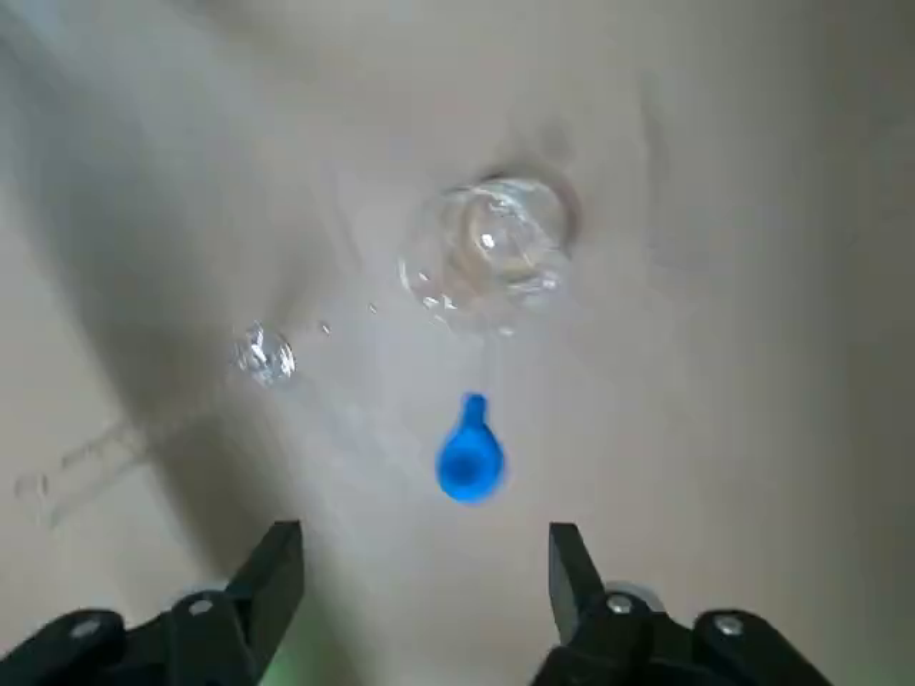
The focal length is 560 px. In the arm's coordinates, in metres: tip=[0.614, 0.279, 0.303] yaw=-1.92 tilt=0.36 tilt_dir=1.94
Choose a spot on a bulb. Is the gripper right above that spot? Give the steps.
Bulb: pixel (471, 458)
Going straight down, the gripper lands at: (554, 288)
Gap right in the image ≈ -0.010 m
Gap up in the image ≈ -0.025 m
Image right, in the arm's axes = (cos(yaw), sin(yaw)) = (cos(-1.92), sin(-1.92)) = (-0.342, -0.940)
Image up, in the arm's axes = (-sin(yaw), cos(yaw)) = (0.940, -0.342)
Move = gap right × image right + gap up × image up = -0.010 × (-0.342, -0.940) + (-0.025) × (0.940, -0.342) = (-0.020, 0.018) m
Goal = tip + move = (0.614, 0.279) + (-0.020, 0.018) = (0.594, 0.297) m
Length of the move = √((-0.020)² + 0.018²) = 0.027 m
Lined up (within 0.02 m)? 0.027 ≥ 0.02, so no
